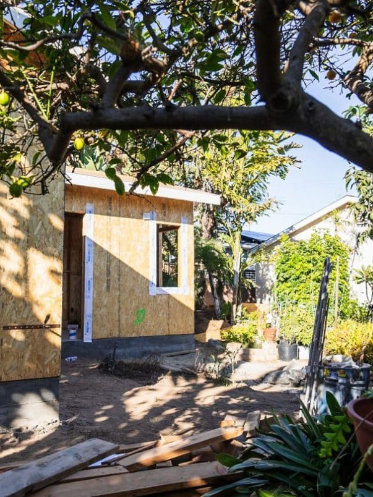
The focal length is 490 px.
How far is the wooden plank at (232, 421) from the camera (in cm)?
521.7
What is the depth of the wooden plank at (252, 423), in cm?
518.6
